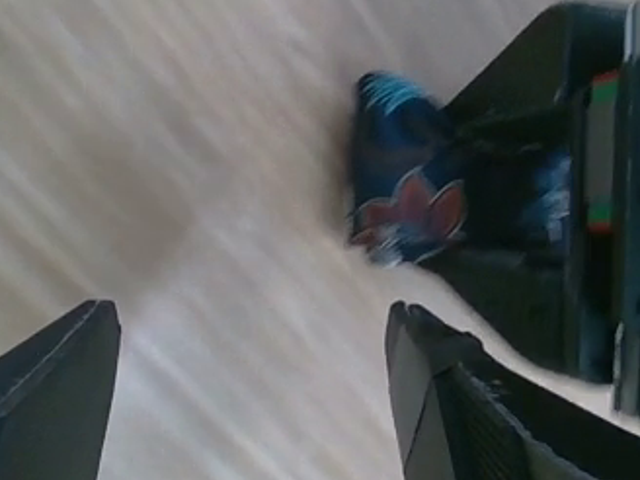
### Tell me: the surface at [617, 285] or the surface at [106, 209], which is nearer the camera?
the surface at [617, 285]

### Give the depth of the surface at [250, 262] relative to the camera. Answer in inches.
8.2 inches

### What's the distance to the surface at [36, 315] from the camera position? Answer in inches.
7.0 inches

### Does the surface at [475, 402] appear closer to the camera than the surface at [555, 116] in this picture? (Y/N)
Y

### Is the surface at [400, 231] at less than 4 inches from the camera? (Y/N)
N

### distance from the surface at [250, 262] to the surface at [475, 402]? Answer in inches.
4.6 inches

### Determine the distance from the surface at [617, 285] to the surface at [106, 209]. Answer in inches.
4.5 inches

